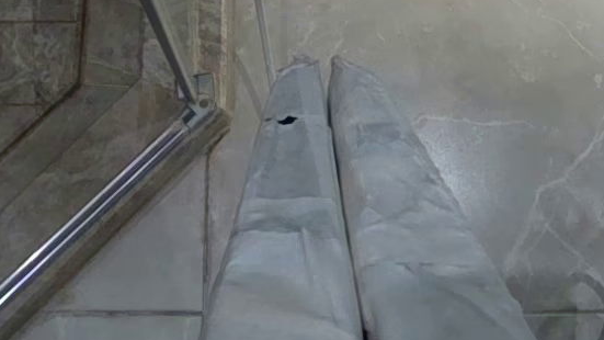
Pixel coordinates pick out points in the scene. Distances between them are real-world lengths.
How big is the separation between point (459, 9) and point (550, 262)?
23.9cm

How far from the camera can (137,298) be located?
590mm

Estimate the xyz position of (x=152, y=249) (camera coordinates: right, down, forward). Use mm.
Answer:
(-128, 67, 601)

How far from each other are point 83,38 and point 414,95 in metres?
0.296

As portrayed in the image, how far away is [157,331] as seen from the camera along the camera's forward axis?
584 mm

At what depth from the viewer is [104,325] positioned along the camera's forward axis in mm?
582

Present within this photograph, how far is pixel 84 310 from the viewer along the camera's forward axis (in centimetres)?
58.3

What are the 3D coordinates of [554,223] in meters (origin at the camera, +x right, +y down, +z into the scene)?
(0.214, 0.045, 0.635)

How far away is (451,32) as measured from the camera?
66.3 cm

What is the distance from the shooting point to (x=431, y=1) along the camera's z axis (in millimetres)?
667

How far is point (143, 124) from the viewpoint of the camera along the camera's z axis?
588 millimetres

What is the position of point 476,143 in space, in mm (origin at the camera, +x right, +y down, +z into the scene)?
(151, -24, 644)

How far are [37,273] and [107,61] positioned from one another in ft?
0.623

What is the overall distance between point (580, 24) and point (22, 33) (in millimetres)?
509

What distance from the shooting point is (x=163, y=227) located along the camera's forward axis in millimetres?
606

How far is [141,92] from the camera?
1.954ft
